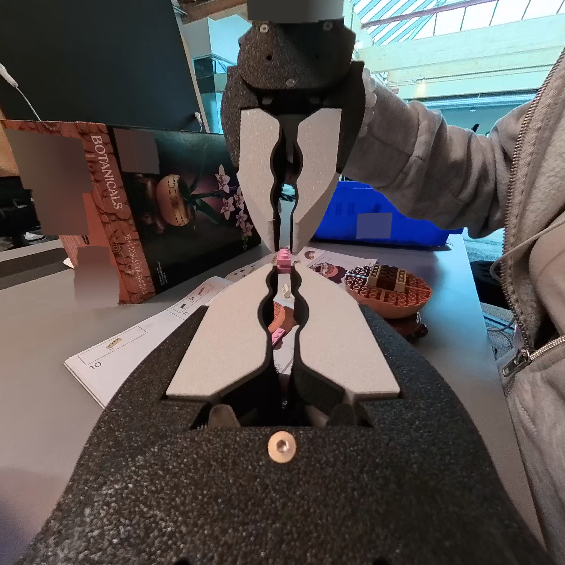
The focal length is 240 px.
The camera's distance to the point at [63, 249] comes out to 45.8 centimeters.
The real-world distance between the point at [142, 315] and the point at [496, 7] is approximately 696.0 centimeters.
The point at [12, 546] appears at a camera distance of 11.4 centimeters.
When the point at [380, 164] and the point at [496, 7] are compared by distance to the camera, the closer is the point at [380, 164].
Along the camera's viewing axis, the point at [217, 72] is 462.2 centimeters out.
